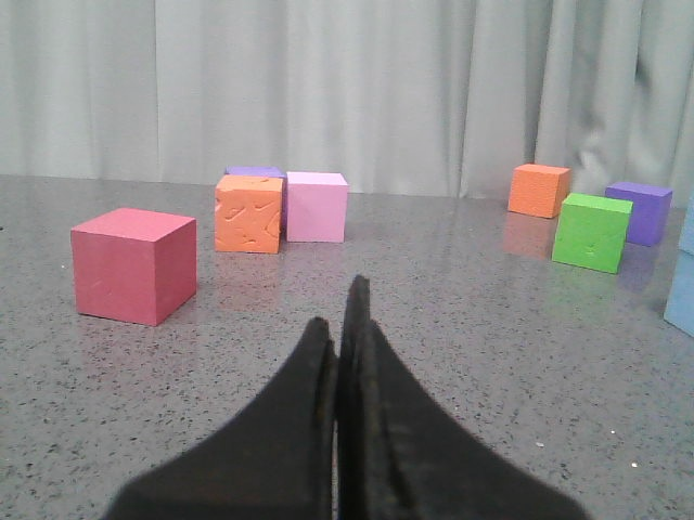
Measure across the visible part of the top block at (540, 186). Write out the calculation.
Real size ≈ 6.9 cm
Edge pixels: (536, 216), (543, 166)
Size in pixels = √((543 - 536)² + (216 - 166)²) = 50 px
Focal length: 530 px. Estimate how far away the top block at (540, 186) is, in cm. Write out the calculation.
Depth = focal length × real size / size in pixels = 530 × 6.9 / 50 = 73.1 cm
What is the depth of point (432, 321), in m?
0.39
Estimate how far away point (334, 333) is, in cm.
36.2
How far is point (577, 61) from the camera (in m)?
0.78
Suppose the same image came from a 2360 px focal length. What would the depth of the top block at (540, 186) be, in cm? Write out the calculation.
Depth = focal length × real size / size in pixels = 2360 × 6.9 / 50 = 325.7 cm
